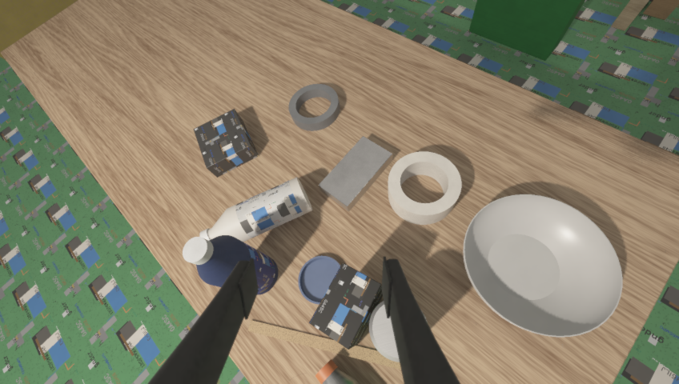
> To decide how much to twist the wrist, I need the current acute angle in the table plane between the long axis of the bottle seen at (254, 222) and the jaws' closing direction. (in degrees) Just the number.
23
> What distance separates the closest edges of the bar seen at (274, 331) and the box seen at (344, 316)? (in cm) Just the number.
0.4
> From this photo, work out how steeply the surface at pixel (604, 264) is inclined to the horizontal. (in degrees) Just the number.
60
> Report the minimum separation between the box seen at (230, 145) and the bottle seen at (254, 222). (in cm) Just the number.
10.5
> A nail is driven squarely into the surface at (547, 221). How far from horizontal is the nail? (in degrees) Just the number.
50
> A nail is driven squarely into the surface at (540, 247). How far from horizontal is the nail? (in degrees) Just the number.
89
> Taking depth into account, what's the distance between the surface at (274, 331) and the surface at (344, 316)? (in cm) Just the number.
18.2
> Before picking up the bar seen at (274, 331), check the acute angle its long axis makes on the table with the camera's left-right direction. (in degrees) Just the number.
12
